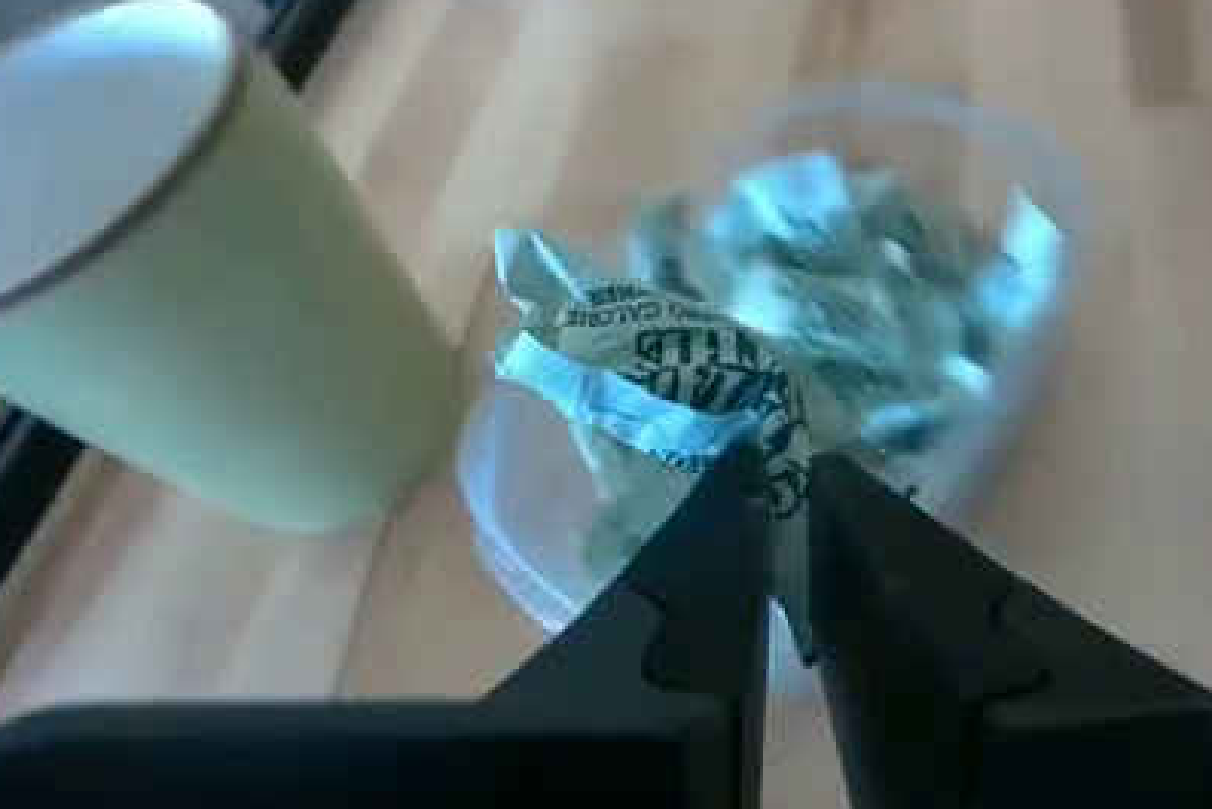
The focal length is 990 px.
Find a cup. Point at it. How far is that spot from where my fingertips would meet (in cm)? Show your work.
Where the fingertips would meet: at (790, 497), depth ≈ 11.0 cm
Cup: at (102, 239), depth ≈ 17.7 cm
Ahead = object depth - fingertip depth = 17.7 - 11.0 = 6.7 cm
Right of the fingertips ≈ -11.8 cm
Down from the fingertips ≈ -3.4 cm
Straight-line distance = √(ahead² + right² + down²) = √(6.7² + (-11.8)² + (-3.4)²) = 14.0 cm
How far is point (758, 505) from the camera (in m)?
0.091
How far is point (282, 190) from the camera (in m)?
0.209
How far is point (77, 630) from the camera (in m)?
0.275
